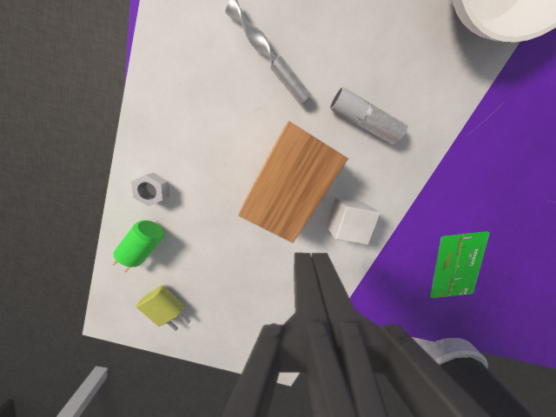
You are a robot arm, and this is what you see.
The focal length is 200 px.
The point at <543, 151> is farther from the camera than the block near <292, 182> by 1.6 inches.
From the card near <459, 264> to the nut near <143, 192> it is 13.8 inches.
The segment joining the cube near <352, 221> and the charger near <138, 244> has a length of 7.6 inches.
The depth of the card near <459, 264> is 9.1 inches.
In camera coordinates, the point at <465, 216> has a depth of 8.4 inches.
The distance from the camera to the nut near <143, 192> comes out to 7.3 inches.
Along the camera's viewing axis, the charger near <138, 244> is 7.0 inches out.
